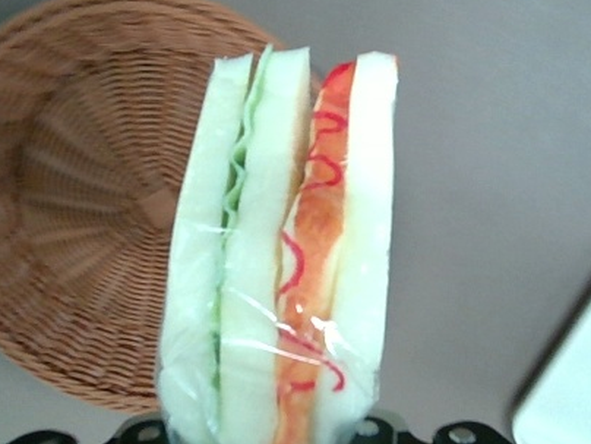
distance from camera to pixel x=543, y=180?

40.5 cm

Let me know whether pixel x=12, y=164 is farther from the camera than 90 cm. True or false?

false

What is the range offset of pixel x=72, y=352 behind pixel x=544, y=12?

7.3 cm

